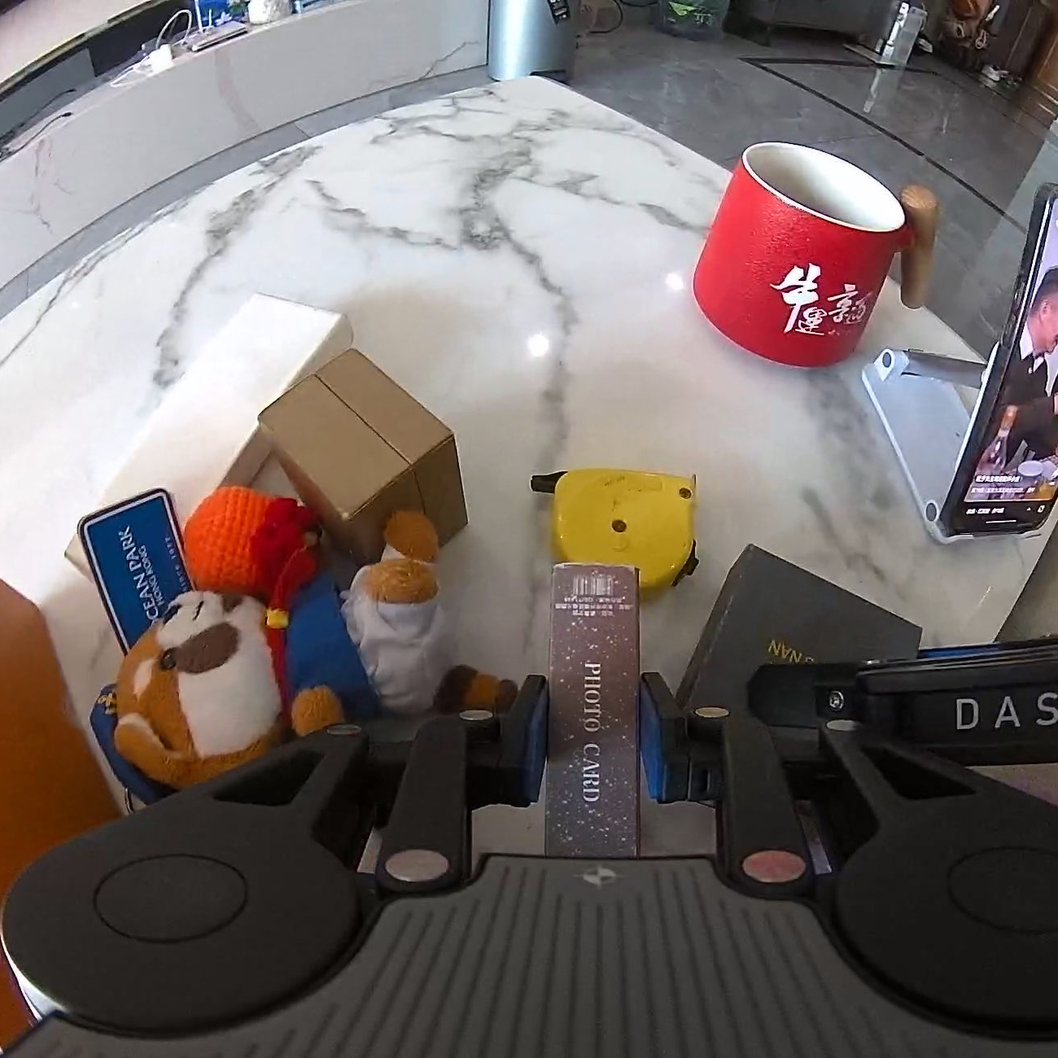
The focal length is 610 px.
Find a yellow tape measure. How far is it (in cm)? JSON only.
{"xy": [623, 519], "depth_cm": 22.2}
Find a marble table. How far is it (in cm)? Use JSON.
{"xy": [451, 244], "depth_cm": 31.8}
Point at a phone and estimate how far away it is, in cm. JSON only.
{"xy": [1043, 366], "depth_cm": 18.9}
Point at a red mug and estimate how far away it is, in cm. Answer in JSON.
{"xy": [808, 253], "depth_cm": 22.9}
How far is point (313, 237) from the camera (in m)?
0.316
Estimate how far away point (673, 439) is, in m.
0.267
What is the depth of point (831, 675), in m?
0.155
